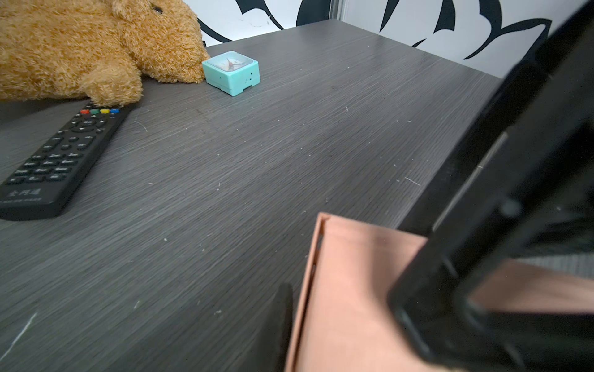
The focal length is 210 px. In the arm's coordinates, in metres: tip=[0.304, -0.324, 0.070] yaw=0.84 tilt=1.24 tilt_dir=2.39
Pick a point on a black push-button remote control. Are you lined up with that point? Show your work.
Black push-button remote control: at (60, 166)
Going straight down, the gripper lands at: (303, 297)
Error right in the image ≈ -0.205 m
Error up in the image ≈ 0.102 m
Image right, in the arm's axes = (cos(yaw), sin(yaw)) = (cos(0.84), sin(0.84)) = (0.667, 0.745)
Image up, in the arm's axes = (-sin(yaw), cos(yaw)) = (-0.745, 0.667)
Move = error right × image right + error up × image up = -0.205 × (0.667, 0.745) + 0.102 × (-0.745, 0.667) = (-0.213, -0.085) m
New position = tip + move = (0.304, -0.324) + (-0.213, -0.085) = (0.091, -0.409) m
Length of the move = √((-0.213)² + (-0.085)²) = 0.229 m
Lined up (within 0.02 m)? 0.229 ≥ 0.02, so no
